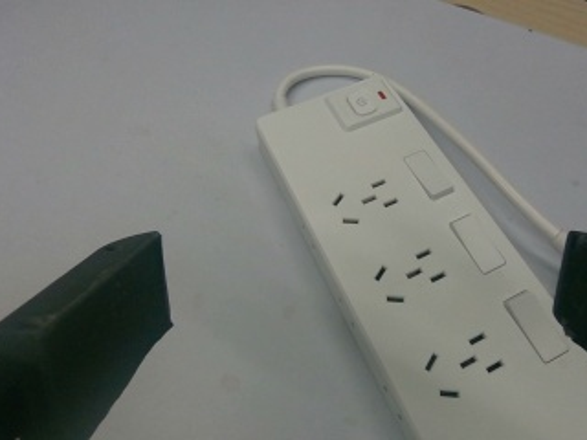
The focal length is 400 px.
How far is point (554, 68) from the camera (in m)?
0.28
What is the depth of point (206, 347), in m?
0.19
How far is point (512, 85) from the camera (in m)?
0.27
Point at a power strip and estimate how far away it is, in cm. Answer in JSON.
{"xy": [487, 376], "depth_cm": 16.5}
